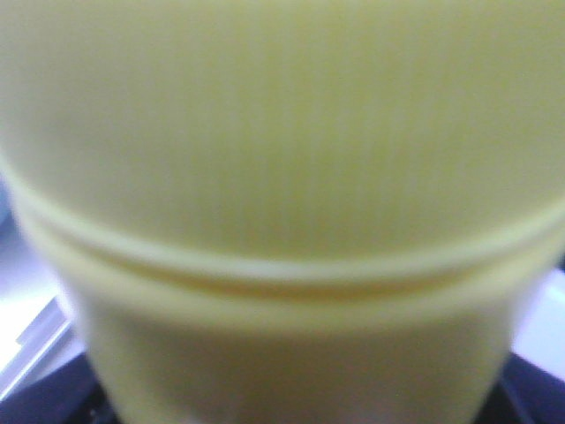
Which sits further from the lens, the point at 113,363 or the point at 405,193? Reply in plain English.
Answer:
That would be the point at 405,193.
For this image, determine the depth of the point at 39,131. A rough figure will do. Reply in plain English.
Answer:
Around 179 mm.
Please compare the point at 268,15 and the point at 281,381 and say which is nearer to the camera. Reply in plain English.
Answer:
the point at 281,381
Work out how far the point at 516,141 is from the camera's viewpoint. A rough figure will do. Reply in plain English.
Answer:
It's 191 mm away.
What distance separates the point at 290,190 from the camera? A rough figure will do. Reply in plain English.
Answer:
Roughly 160 mm from the viewpoint.
